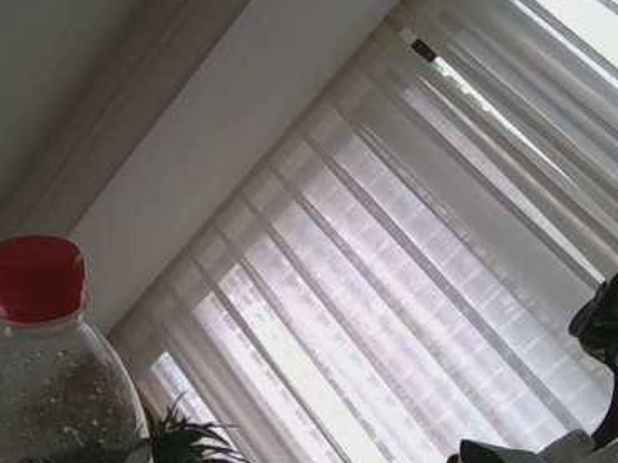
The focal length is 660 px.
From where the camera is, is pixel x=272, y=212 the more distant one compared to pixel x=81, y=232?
Yes
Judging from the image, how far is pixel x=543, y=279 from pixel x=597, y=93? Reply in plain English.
Estimated: 68 cm.
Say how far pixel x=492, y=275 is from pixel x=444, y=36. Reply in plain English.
Just about 98 cm.
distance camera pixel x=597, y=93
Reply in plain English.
243 cm from the camera.
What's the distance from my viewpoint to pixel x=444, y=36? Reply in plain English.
271 cm or so.
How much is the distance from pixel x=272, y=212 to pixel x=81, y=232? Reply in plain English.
Roughly 92 cm.
